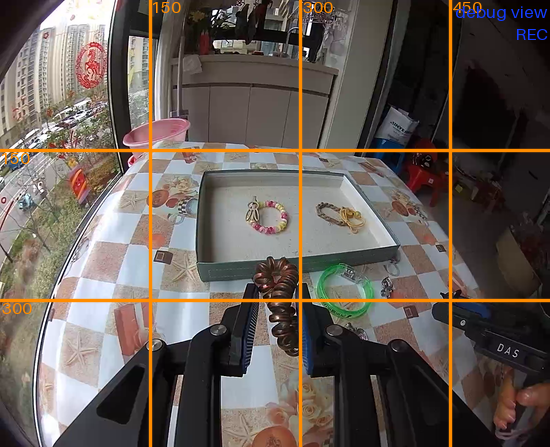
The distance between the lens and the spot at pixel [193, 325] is 7.9 inches.
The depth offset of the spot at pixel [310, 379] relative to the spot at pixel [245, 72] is -37.0 inches.
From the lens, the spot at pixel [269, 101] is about 51.2 inches away.
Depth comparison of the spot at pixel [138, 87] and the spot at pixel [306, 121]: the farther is the spot at pixel [306, 121].
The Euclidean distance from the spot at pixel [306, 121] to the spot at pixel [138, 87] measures 49.9 inches.
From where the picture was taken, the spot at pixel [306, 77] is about 46.3 inches away.
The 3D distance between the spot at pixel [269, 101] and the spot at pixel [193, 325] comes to 60.0 inches.
